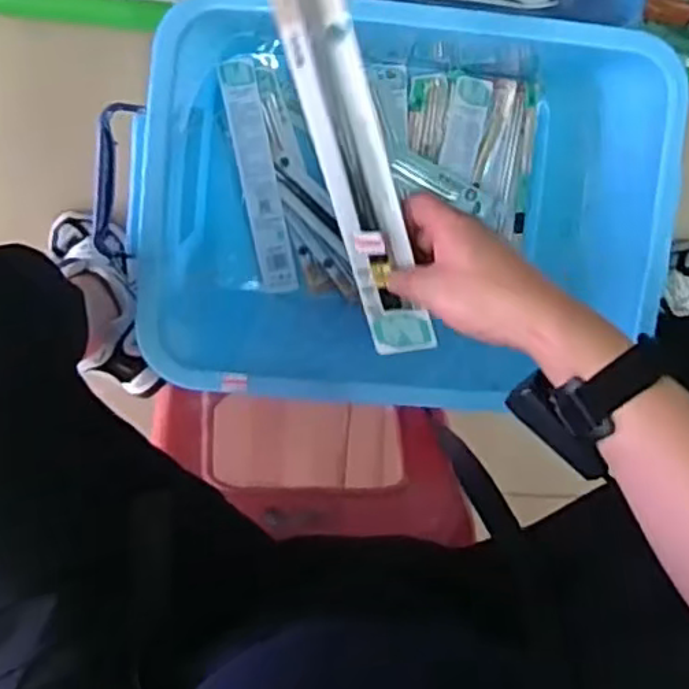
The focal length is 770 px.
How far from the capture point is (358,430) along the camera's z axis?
1094 mm

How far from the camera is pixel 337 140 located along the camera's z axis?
49.6 centimetres

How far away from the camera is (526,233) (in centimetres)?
98.8

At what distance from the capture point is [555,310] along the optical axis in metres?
0.462

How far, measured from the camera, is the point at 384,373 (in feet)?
3.366

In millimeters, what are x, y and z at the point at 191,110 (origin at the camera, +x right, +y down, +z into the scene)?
(-182, -278, 870)

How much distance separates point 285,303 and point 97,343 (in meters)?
0.258

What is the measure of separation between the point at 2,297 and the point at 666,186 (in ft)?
1.950

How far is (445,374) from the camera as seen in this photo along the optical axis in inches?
40.79

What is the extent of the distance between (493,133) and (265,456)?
52.6 cm

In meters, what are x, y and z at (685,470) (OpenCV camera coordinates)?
(0.177, 0.062, 0.425)

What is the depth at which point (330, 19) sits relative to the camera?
1.481 feet

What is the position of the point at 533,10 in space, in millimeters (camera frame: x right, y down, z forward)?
(196, -347, 756)

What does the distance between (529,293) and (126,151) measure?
1.399 ft

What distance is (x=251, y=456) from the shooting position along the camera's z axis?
3.523 ft

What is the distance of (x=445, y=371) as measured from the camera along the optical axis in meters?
1.037

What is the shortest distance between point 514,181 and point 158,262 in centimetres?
48.7
